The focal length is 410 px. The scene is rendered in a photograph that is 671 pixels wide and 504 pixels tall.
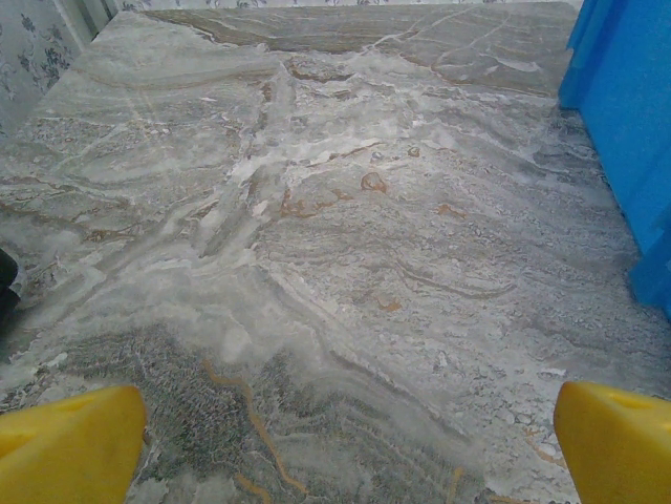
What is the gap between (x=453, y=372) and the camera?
0.156 meters

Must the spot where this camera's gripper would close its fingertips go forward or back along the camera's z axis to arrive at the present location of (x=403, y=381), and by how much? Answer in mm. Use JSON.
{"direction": "forward", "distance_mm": 62}

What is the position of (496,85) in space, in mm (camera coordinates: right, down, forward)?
(103, -111, 271)

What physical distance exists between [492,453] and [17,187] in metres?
0.275

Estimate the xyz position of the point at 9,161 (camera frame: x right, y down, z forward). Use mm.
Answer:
(-201, -56, 247)

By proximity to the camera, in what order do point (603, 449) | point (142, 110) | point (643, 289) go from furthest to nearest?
point (142, 110)
point (643, 289)
point (603, 449)

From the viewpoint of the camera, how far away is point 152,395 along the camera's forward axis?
15.6 centimetres

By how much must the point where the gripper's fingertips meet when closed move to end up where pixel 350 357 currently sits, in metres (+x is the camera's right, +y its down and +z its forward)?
(0.003, 0.006, 0.069)

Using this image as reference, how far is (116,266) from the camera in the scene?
195 millimetres

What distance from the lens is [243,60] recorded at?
307mm

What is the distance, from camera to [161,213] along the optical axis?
0.702 feet

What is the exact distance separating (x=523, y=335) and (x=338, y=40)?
0.263 m

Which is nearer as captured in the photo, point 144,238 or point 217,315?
point 217,315

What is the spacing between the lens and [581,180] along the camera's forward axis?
0.215 m

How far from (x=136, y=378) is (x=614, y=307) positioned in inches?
7.73

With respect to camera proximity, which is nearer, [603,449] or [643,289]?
[603,449]

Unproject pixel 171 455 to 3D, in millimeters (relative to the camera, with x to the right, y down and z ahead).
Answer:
(-59, 71, 143)

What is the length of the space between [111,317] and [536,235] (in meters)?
0.196

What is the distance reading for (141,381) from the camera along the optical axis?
0.524 ft

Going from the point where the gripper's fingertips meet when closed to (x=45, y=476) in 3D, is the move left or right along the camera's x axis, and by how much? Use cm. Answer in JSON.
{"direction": "left", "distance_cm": 4.9}

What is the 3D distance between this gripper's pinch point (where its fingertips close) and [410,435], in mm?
63

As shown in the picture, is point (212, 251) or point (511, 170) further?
point (511, 170)

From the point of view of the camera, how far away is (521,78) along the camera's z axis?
0.275 metres

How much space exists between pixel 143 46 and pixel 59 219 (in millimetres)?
188

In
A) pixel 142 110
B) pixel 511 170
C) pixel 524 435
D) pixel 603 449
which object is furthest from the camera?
pixel 142 110

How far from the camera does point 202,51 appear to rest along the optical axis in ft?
1.045
